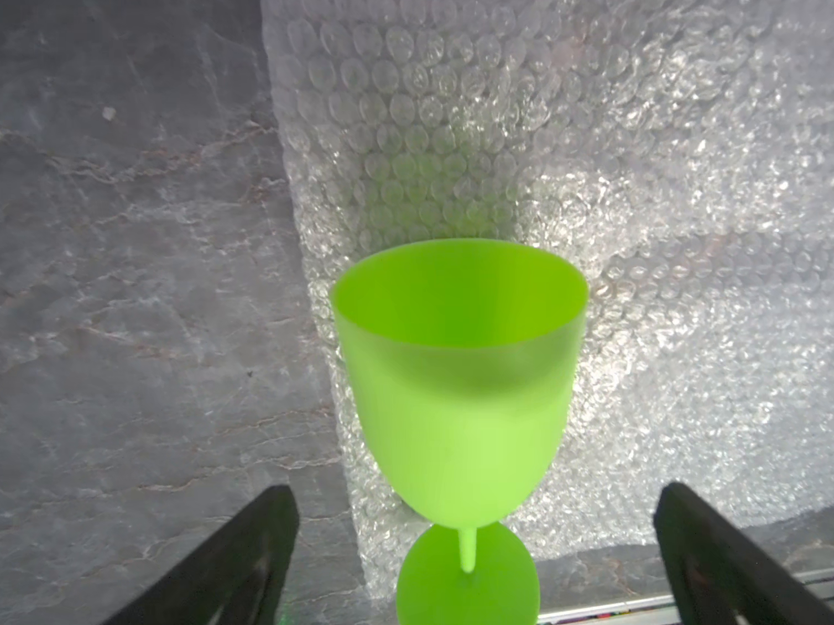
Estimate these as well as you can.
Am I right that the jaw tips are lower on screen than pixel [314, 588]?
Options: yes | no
no
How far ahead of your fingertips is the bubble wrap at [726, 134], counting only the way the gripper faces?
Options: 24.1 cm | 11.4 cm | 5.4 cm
11.4 cm
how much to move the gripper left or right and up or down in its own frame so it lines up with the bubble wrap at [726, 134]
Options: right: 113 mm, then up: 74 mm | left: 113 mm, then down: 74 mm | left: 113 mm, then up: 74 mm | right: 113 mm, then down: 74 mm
right: 113 mm, then up: 74 mm
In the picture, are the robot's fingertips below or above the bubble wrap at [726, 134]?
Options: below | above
below
